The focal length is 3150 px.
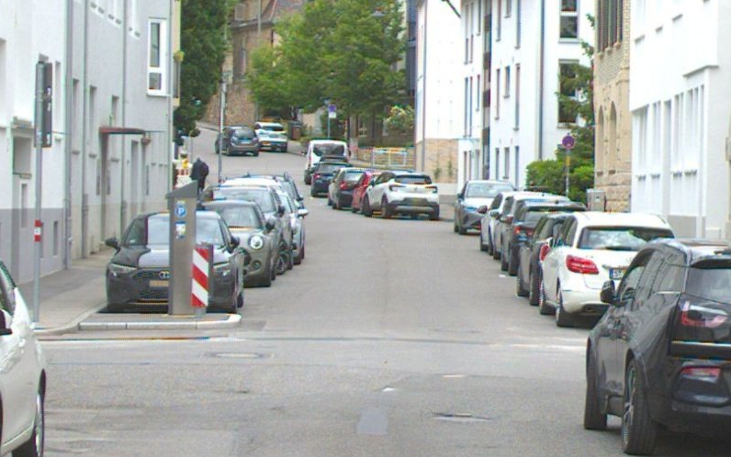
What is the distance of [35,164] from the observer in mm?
46832

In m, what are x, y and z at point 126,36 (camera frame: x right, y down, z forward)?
(-4.71, -3.77, 62.16)

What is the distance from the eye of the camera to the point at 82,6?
5311cm

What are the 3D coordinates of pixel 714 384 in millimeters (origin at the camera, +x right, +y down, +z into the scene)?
(2425, 1083, 21815)

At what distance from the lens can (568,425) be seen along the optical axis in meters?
25.2

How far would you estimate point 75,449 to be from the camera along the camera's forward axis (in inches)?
857

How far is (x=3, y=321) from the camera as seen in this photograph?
1815 centimetres

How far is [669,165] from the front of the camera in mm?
71039

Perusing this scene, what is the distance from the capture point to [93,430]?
2366cm

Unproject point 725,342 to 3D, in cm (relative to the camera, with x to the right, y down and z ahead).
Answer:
(251, 79, 2181)

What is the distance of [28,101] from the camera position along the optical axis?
46.6 m

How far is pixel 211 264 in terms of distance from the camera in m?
40.7
